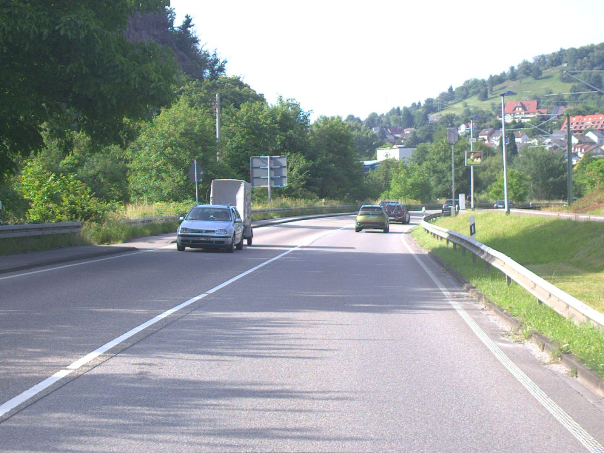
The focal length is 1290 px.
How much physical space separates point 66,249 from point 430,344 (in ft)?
70.5

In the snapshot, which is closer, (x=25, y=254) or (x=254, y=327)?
(x=254, y=327)

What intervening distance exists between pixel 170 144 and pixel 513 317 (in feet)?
189

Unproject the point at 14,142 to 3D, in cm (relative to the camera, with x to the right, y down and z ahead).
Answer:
(-755, -219, 3378)

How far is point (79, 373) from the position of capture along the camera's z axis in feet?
37.8

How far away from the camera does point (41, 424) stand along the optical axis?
8.92m

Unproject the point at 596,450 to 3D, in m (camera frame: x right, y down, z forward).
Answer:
(1.90, 1.44, 8.40)

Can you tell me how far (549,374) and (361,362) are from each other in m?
1.85

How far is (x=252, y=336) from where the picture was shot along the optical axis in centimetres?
1523

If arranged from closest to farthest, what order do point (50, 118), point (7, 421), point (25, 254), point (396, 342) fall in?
point (7, 421), point (396, 342), point (25, 254), point (50, 118)

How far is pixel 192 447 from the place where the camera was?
8.22 m

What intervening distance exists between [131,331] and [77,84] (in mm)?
22510

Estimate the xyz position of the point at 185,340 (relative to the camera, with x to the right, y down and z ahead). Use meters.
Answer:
(-1.32, 1.28, 14.64)

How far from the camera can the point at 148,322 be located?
16.7 m

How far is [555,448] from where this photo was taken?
27.5 feet

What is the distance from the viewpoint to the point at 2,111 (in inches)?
1200

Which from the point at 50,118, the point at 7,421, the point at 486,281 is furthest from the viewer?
the point at 50,118

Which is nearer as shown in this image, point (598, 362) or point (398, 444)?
point (398, 444)

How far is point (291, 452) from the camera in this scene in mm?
8103

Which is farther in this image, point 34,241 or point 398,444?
point 34,241

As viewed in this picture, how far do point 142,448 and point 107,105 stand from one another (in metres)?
26.0

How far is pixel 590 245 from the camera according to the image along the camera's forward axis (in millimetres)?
32434

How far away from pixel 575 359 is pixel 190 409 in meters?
4.49
